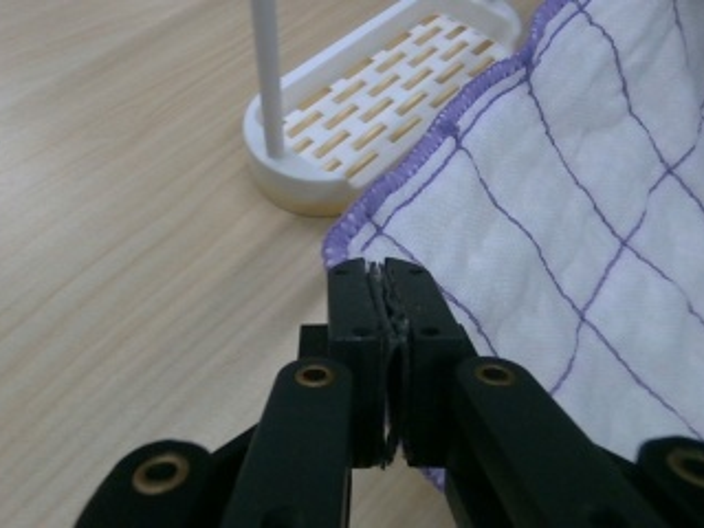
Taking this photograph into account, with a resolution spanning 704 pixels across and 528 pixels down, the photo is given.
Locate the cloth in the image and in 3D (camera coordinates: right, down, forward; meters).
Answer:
(630, 221), at (0.119, -0.018, 0.208)

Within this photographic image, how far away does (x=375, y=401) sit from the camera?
0.079 m

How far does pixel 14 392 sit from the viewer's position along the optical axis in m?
0.170

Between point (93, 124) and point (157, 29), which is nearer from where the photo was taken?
point (93, 124)

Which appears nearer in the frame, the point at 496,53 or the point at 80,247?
the point at 80,247

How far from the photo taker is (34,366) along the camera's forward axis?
0.175 metres

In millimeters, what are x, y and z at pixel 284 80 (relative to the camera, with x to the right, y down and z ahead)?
(-31, -85, 221)

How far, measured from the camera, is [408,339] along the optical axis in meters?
0.081

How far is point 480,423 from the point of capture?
0.062 metres

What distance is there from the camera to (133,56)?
0.261 metres

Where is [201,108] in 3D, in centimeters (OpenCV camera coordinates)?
(-7.8, -8.0, 24.4)

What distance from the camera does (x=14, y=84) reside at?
246 millimetres

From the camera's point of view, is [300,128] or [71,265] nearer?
[71,265]

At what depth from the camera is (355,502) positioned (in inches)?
6.30

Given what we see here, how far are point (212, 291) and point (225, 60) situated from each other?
0.468 ft

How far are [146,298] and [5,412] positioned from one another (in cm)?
6.2

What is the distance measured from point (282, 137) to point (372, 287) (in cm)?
10.9

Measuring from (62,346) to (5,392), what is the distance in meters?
0.024
